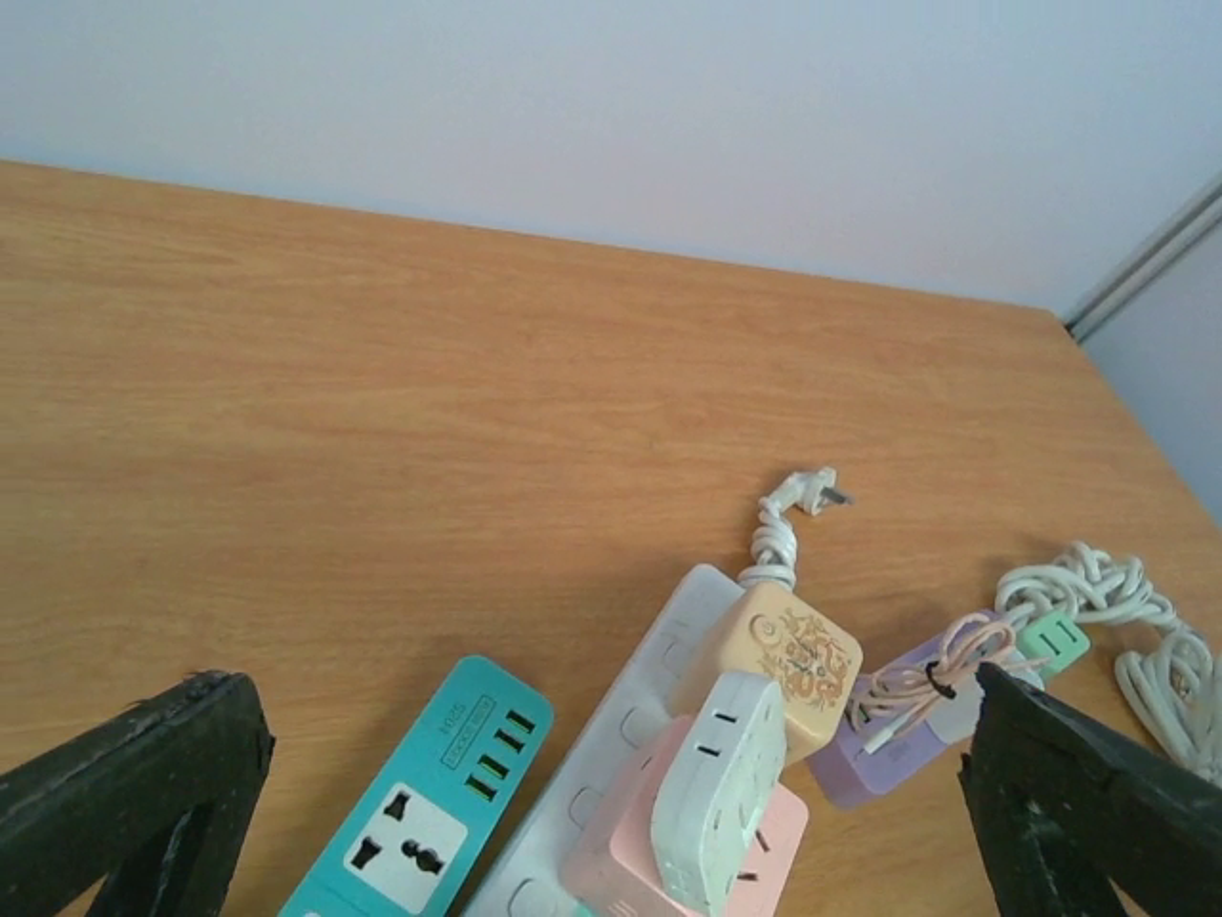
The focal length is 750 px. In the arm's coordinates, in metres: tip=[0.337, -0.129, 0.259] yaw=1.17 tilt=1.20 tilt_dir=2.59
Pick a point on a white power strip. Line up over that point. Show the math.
White power strip: at (524, 887)
Where the gripper would land: below the picture
Gap right in the picture ~ 0.046 m
Gap up in the picture ~ 0.022 m
Picture right, in the arm's axes = (cos(yaw), sin(yaw)) = (cos(1.17), sin(1.17)) = (0.390, 0.921)
Picture up, in the arm's axes = (-sin(yaw), cos(yaw)) = (-0.921, 0.390)
Move = gap right * picture right + gap up * picture up = 0.046 * (0.390, 0.921) + 0.022 * (-0.921, 0.390) = (-0.002, 0.051) m
New position = tip + move = (0.337, -0.129) + (-0.002, 0.051) = (0.335, -0.078) m
Distance to move = sqrt((-0.002)**2 + 0.051**2) = 0.051 m
Lined up before the move (within 0.02 m)? 0.051 >= 0.02, so no
